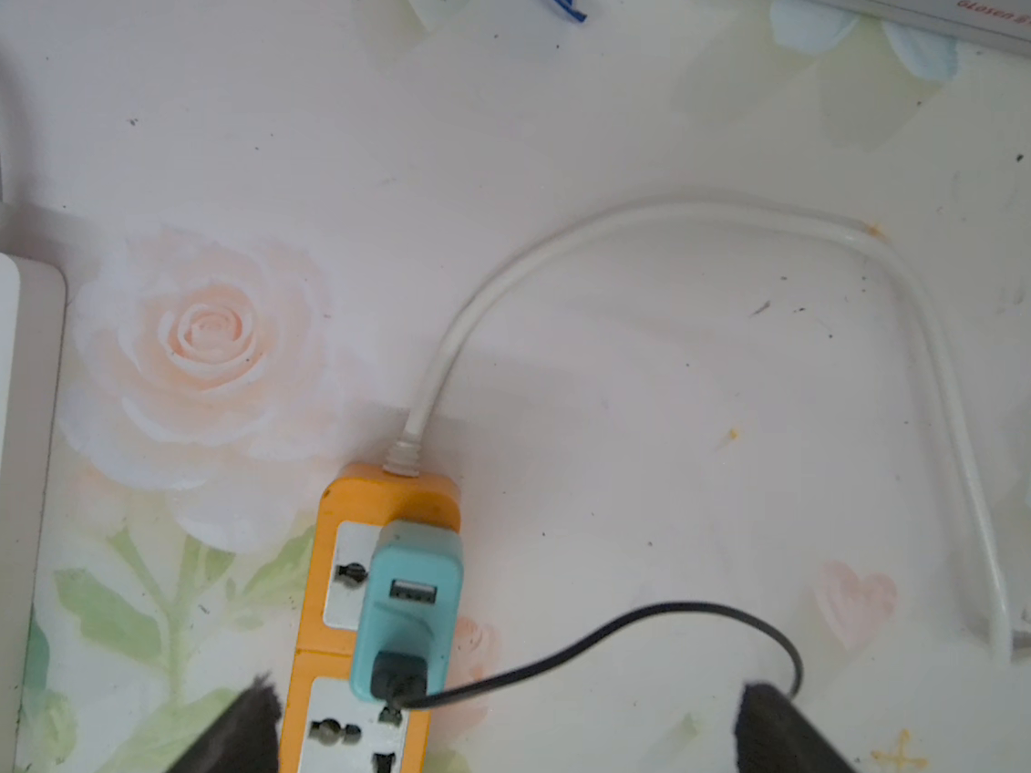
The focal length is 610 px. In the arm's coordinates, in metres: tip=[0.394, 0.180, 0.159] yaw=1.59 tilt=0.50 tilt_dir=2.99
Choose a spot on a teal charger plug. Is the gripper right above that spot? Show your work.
Teal charger plug: pixel (411, 582)
Going straight down, the gripper lands at: (476, 508)
Error right in the picture ~ -0.020 m
Error up in the picture ~ -0.005 m
Picture right, in the arm's axes = (cos(yaw), sin(yaw)) = (cos(1.59), sin(1.59)) = (-0.019, 1.000)
Picture up, in the arm's axes = (-sin(yaw), cos(yaw)) = (-1.000, -0.019)
Move = error right * picture right + error up * picture up = -0.020 * (-0.019, 1.000) + (-0.005) * (-1.000, -0.019) = (0.005, -0.020) m
New position = tip + move = (0.394, 0.180) + (0.005, -0.020) = (0.399, 0.160) m
Distance to move = sqrt(0.005**2 + (-0.020)**2) = 0.021 m
Lined up (within 0.02 m)? 0.021 >= 0.02, so no
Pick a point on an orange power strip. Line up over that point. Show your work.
Orange power strip: pixel (351, 746)
Going straight down, the gripper lands at: (476, 508)
Error right in the picture ~ -0.043 m
Error up in the picture ~ -0.069 m
Picture right, in the arm's axes = (cos(yaw), sin(yaw)) = (cos(1.59), sin(1.59)) = (-0.019, 1.000)
Picture up, in the arm's axes = (-sin(yaw), cos(yaw)) = (-1.000, -0.019)
Move = error right * picture right + error up * picture up = -0.043 * (-0.019, 1.000) + (-0.069) * (-1.000, -0.019) = (0.070, -0.042) m
New position = tip + move = (0.394, 0.180) + (0.070, -0.042) = (0.464, 0.138) m
Distance to move = sqrt(0.070**2 + (-0.042)**2) = 0.082 m
Lined up to begin with (within 0.02 m)? 0.082 >= 0.02, so no
